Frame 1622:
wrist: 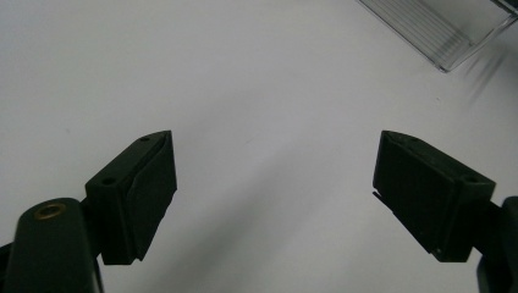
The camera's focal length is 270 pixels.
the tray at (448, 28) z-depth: 328 millimetres
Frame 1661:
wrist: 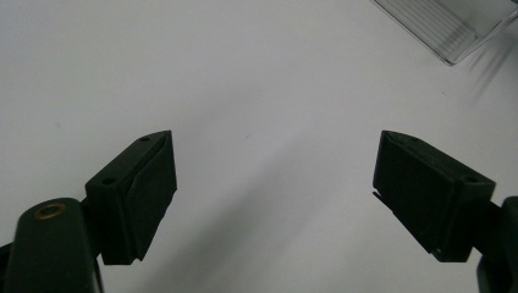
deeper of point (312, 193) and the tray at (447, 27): The tray at (447, 27)
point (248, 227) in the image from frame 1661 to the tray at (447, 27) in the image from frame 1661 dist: 330 millimetres
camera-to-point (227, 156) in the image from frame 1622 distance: 177 millimetres
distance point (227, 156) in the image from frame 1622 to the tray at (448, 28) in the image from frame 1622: 336 millimetres
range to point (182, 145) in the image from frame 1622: 173 millimetres
